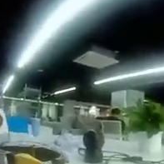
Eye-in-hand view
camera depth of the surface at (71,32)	3.61 meters
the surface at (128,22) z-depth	2.97 meters
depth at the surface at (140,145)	0.97 meters
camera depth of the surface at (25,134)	1.42 meters
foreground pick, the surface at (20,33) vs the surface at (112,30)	The surface at (112,30)
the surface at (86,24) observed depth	3.27 meters
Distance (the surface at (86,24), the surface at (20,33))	1.63 meters
